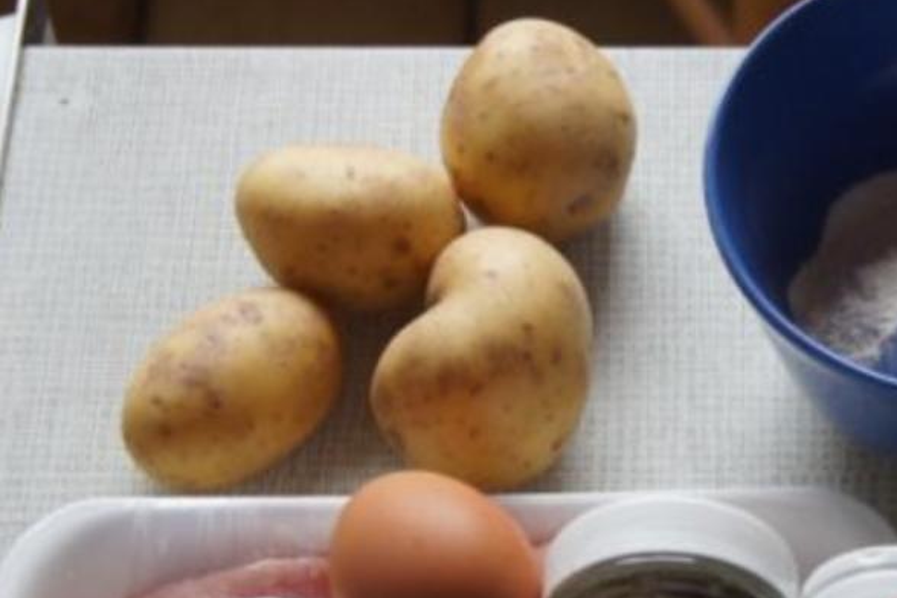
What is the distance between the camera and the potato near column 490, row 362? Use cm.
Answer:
Approximately 73.9 cm
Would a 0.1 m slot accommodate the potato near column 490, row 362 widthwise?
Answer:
Yes
